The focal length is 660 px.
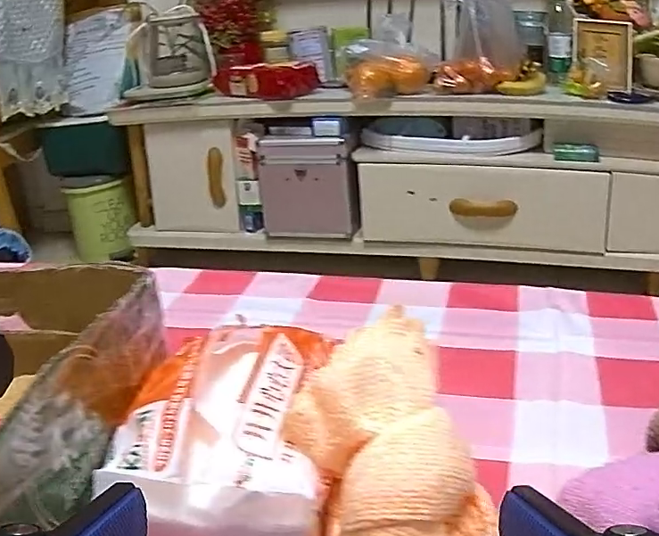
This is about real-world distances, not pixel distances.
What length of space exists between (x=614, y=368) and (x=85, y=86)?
1.61 meters

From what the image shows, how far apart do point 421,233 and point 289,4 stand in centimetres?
65.4

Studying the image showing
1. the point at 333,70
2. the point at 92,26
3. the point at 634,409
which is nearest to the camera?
the point at 634,409

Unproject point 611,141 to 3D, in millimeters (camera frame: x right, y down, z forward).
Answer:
(532, -250, 1198)

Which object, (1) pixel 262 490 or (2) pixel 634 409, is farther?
(2) pixel 634 409

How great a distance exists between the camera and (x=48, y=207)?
6.152ft

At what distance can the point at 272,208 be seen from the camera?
141.5 cm

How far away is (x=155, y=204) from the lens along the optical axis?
5.066 ft

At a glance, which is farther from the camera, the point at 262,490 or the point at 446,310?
the point at 446,310

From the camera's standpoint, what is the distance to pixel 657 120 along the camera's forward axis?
1.12 metres

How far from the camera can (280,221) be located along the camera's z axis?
1421 millimetres

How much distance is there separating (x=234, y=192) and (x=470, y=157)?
1.686 feet

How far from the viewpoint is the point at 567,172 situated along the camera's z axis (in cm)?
120.0

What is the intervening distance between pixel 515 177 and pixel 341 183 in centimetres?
34.0

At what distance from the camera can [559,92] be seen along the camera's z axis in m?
1.23

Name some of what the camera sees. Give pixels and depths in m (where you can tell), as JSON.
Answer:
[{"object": "red-and-white checked tablecloth", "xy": [585, 342], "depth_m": 0.394}, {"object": "orange knitted toy", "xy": [399, 474]}]

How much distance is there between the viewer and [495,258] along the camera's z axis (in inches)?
51.12

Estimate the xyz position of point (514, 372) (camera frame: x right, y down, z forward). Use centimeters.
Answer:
(10.5, 5.8, 37.2)
